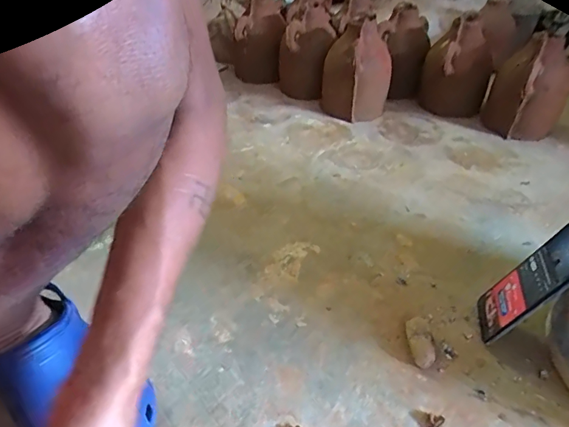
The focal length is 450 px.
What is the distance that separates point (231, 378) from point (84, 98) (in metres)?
0.380

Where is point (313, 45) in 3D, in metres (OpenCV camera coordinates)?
(0.065, -0.375, 1.010)

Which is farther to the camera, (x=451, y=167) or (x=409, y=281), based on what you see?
(x=451, y=167)

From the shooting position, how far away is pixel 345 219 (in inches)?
27.33

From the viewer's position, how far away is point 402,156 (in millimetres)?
866

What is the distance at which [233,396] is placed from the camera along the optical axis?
0.464 meters

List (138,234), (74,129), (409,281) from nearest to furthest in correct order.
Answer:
(74,129) → (138,234) → (409,281)

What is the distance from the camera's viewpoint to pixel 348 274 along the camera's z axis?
614 mm

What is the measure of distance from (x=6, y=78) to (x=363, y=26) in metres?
0.879

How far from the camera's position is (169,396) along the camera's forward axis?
46.0 cm

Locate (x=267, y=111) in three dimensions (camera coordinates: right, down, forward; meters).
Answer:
(-0.039, -0.233, 1.023)

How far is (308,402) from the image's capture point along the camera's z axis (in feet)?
1.518

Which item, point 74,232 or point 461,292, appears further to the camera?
point 461,292

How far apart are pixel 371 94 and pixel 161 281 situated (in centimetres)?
76.0

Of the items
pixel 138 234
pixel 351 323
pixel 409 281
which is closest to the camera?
pixel 138 234

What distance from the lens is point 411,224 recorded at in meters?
0.705

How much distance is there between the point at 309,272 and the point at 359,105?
48.6 centimetres

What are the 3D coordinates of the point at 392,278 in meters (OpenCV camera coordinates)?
(0.144, 0.087, 0.602)

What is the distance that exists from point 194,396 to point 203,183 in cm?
23.3

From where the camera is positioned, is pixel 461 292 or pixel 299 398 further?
pixel 461 292

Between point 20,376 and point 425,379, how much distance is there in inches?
15.80

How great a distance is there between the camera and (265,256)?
0.634m

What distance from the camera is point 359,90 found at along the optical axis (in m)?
0.957
